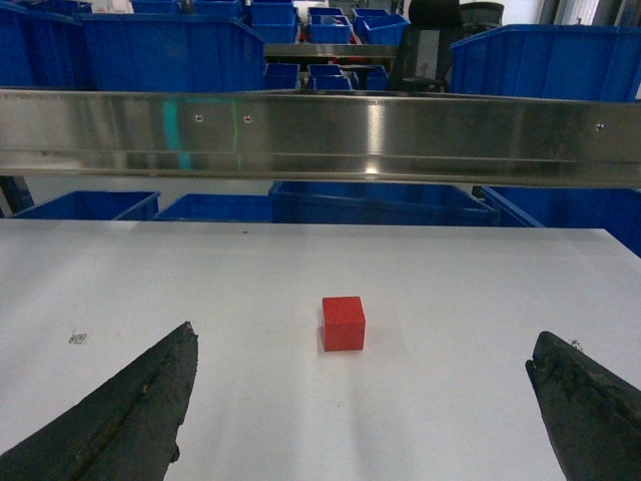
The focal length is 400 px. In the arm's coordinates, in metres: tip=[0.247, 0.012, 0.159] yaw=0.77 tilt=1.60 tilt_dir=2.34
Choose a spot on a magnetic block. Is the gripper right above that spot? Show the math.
Magnetic block: pixel (342, 323)
Where the gripper would land: below the image
Error right in the image ~ 0.002 m
Error up in the image ~ 0.197 m
Image right, in the arm's axes = (cos(yaw), sin(yaw)) = (cos(0.77), sin(0.77)) = (0.718, 0.696)
Image up, in the arm's axes = (-sin(yaw), cos(yaw)) = (-0.696, 0.718)
Move = error right * image right + error up * image up = 0.002 * (0.718, 0.696) + 0.197 * (-0.696, 0.718) = (-0.136, 0.143) m
Goal = tip + move = (0.247, 0.012) + (-0.136, 0.143) = (0.111, 0.155) m
Distance to move = sqrt((-0.136)**2 + 0.143**2) = 0.197 m
Lined up (within 0.02 m)? 0.197 >= 0.02, so no
